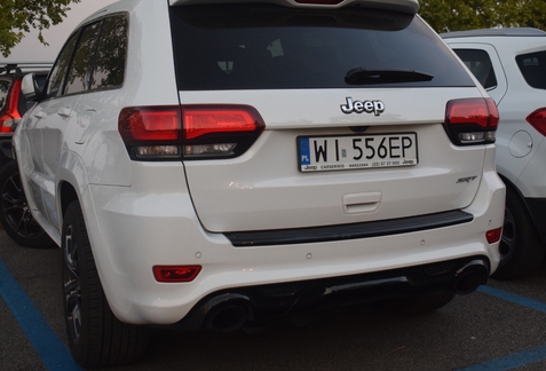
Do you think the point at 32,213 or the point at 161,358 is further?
the point at 32,213

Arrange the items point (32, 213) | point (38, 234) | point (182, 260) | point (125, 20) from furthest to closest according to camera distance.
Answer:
point (38, 234) > point (32, 213) > point (125, 20) > point (182, 260)

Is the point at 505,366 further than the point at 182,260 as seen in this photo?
Yes

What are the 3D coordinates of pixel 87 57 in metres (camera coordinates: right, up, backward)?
(-1.01, 0.70, -4.07)

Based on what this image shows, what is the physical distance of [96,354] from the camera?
3.47 meters

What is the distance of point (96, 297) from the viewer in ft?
11.0

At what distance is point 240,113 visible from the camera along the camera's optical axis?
2923 millimetres

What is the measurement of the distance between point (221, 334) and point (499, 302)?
5.76 feet

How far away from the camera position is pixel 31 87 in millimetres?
4959

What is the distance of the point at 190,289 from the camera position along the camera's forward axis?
2908 mm

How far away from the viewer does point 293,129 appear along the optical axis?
301 centimetres

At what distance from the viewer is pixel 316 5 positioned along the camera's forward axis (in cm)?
332

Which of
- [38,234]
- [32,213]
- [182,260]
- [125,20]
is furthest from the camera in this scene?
[38,234]

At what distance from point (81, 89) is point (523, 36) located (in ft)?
10.4

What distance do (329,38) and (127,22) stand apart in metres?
0.93

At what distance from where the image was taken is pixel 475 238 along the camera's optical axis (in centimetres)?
340

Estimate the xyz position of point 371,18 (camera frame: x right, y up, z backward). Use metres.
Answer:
(0.47, 0.79, -3.52)

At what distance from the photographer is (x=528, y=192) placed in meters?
4.85

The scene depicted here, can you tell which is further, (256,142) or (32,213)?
(32,213)

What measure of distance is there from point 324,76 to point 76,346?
5.76 ft

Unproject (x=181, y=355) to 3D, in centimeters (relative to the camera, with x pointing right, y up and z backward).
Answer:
(-46, -86, -381)

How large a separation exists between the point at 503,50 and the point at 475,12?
122 feet

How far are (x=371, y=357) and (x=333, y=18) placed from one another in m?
1.67
